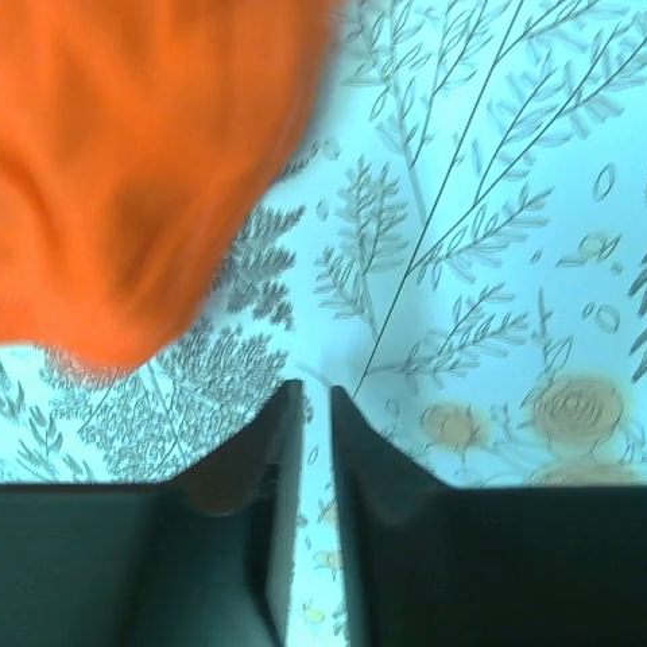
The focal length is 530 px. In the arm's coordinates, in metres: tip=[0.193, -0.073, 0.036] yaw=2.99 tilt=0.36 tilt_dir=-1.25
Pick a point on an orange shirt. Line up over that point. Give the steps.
Orange shirt: pixel (90, 144)
Spot straight below the gripper: (327, 344)
Offset right in the picture: about -0.058 m
Offset up in the picture: about 0.064 m
Picture right, in the arm's axes = (cos(yaw), sin(yaw)) = (cos(2.99), sin(2.99)) = (-0.989, 0.151)
Picture up, in the arm's axes = (-sin(yaw), cos(yaw)) = (-0.151, -0.989)
Move = offset right * picture right + offset up * picture up = -0.058 * (-0.989, 0.151) + 0.064 * (-0.151, -0.989) = (0.048, -0.072) m
Goal = tip + move = (0.193, -0.073) + (0.048, -0.072) = (0.241, -0.145) m
Length of the move = sqrt(0.048^2 + (-0.072)^2) = 0.087 m
Lined up before moving (within 0.02 m)? 0.087 >= 0.02, so no
